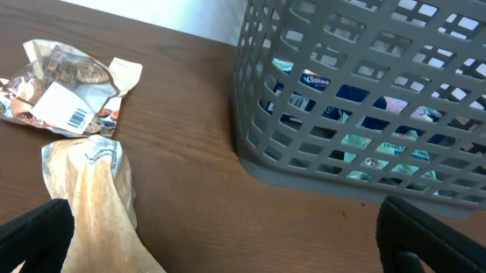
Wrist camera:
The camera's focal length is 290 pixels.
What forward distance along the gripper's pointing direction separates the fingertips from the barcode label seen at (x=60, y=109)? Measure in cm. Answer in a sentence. Ignoring sideways offset, the barcode label seen at (x=60, y=109) is ahead of the fingertips along the gripper's pointing direction by 17.6cm.
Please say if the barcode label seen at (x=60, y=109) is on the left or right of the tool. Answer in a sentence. To bring the tool in line with the barcode label seen at (x=60, y=109), nudge it left.
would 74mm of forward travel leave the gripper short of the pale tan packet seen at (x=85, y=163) Yes.
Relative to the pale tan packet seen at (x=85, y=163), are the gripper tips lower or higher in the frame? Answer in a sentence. In the frame, the gripper tips appear lower than the pale tan packet seen at (x=85, y=163).
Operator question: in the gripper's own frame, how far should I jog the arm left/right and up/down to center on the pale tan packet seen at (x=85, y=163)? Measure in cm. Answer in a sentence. The sideways and vertical offset from the gripper's axis to the pale tan packet seen at (x=85, y=163) is 9.3cm left and 5.7cm down.
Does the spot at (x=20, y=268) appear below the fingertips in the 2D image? Yes.
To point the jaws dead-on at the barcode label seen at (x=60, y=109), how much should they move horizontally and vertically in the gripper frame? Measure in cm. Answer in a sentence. The in-plane displacement from the gripper axis to the barcode label seen at (x=60, y=109) amounts to 14.1cm left and 4.2cm down.
